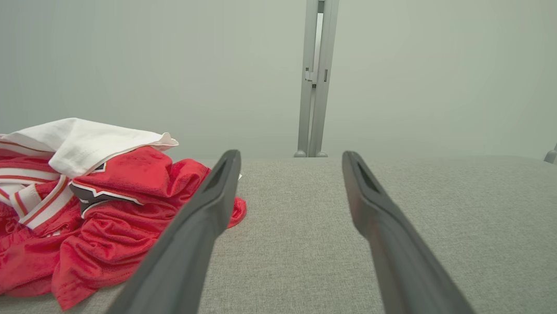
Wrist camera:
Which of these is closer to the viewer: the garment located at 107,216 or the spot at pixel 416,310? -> The spot at pixel 416,310
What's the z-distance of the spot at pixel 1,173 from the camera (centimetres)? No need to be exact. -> 25 cm
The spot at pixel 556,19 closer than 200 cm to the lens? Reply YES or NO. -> YES
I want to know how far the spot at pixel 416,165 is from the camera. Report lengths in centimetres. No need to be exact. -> 49 cm
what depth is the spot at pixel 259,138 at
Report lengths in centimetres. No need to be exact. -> 80 cm
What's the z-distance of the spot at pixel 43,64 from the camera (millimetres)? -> 648 mm
